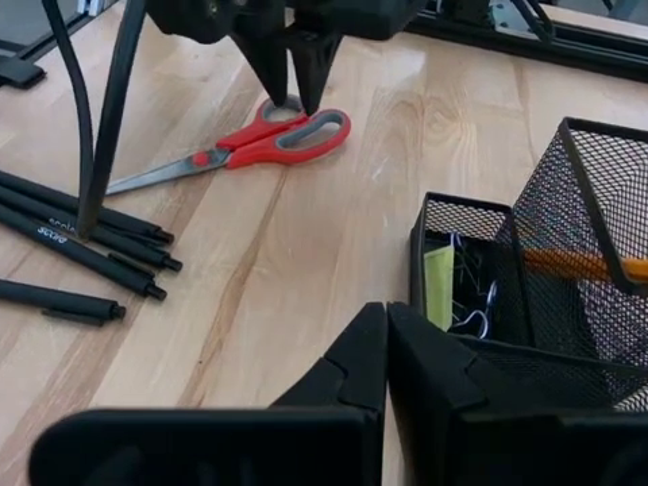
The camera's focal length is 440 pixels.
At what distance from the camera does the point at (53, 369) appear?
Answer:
Depth: 20.3 centimetres.
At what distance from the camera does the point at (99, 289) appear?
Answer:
Depth: 23.2 centimetres.
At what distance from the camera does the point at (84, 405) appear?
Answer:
Depth: 19.4 centimetres.
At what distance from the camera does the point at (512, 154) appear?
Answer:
Depth: 35.0 centimetres.
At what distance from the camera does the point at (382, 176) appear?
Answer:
Depth: 31.5 centimetres.
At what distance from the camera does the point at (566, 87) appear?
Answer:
Depth: 43.6 centimetres.
